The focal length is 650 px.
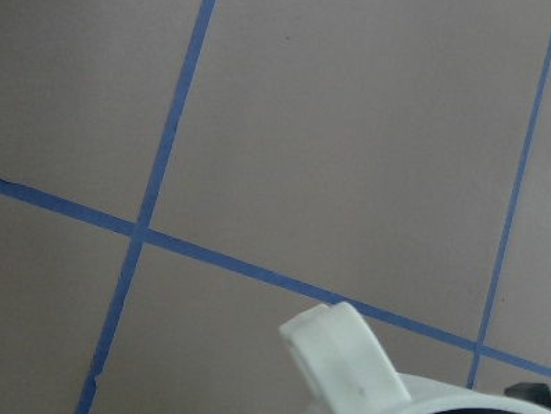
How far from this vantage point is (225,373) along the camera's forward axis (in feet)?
1.60

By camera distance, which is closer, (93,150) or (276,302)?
(93,150)

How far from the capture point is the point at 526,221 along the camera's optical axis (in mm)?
707

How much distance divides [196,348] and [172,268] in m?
0.06

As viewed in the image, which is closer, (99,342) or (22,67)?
(22,67)

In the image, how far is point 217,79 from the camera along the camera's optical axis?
0.48 m

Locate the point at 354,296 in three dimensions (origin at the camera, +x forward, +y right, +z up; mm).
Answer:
(563, 69, -78)

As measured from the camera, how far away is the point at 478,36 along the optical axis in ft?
2.15

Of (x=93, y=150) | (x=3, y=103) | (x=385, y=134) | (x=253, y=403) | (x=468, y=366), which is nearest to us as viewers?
(x=3, y=103)

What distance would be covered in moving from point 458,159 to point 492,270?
0.12 meters

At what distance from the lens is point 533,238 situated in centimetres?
71.5

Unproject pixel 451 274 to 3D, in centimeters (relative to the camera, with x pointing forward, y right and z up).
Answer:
(63.7, 17.3, -6.6)

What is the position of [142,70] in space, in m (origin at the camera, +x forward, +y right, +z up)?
(0.448, -0.092, 0.095)

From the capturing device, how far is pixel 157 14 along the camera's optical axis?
17.89 inches

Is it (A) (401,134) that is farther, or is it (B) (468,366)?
(B) (468,366)

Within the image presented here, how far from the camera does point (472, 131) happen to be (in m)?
0.65

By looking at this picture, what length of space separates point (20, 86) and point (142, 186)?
0.333 feet

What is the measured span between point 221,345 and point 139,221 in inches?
4.55

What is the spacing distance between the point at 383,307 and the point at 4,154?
0.35m

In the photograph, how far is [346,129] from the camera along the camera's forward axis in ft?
1.83

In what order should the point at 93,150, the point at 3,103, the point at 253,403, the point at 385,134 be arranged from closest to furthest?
1. the point at 3,103
2. the point at 93,150
3. the point at 253,403
4. the point at 385,134

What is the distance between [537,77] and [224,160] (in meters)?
0.41

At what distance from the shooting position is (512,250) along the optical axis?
694 mm
